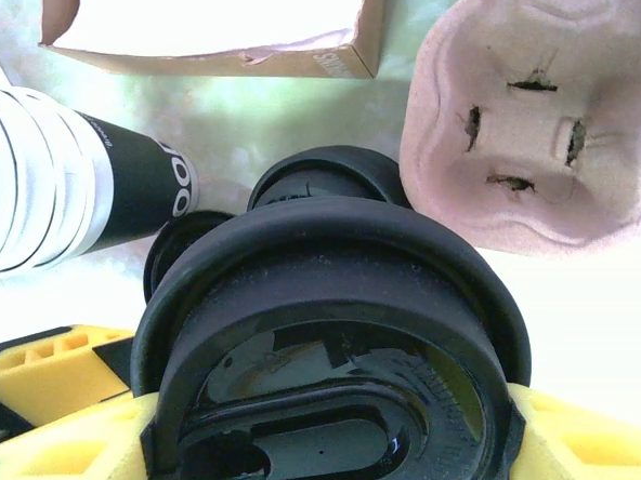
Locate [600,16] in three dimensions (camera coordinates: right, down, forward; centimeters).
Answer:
(10.5, -8.4, 15.6)

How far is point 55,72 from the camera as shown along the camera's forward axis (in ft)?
1.066

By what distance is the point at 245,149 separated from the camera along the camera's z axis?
286mm

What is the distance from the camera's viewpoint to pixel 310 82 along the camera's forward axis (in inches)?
10.52

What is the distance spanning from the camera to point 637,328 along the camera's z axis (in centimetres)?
22.9

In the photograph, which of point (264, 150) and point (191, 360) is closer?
point (191, 360)

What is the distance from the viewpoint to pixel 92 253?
0.335 metres

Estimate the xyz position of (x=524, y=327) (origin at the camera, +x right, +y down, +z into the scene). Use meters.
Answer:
(0.044, 0.019, 0.089)

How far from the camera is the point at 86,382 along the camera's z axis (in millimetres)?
176

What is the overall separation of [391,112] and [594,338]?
0.176 metres

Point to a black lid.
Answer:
(332, 311)

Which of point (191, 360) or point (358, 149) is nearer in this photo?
point (191, 360)

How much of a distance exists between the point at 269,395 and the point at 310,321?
0.79 inches

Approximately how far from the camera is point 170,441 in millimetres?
77

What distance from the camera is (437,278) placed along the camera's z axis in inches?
3.20

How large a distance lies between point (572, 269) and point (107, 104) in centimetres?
33.2

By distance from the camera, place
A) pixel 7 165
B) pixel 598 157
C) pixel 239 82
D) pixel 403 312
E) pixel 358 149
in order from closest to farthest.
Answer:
1. pixel 403 312
2. pixel 7 165
3. pixel 598 157
4. pixel 358 149
5. pixel 239 82

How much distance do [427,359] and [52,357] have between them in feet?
0.528
